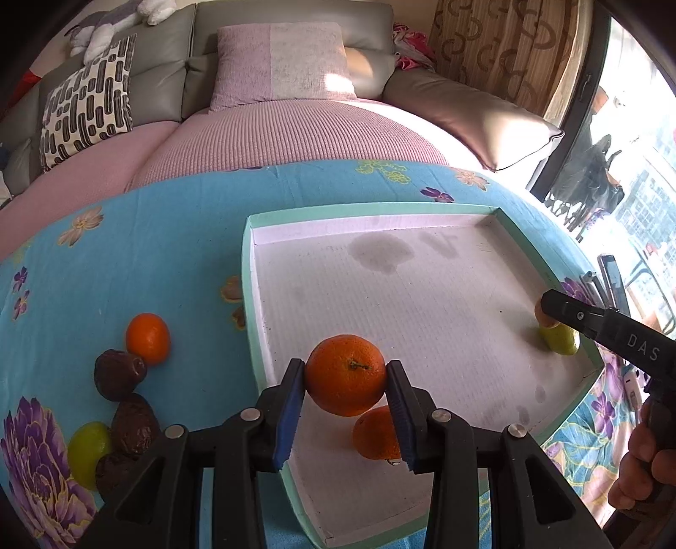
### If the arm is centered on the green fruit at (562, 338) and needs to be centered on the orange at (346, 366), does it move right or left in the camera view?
left

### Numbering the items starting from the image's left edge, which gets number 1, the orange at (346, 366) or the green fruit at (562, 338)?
the orange

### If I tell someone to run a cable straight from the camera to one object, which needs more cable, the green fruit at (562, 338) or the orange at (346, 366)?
the green fruit

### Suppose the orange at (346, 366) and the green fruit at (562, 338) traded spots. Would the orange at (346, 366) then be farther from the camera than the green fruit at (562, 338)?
yes

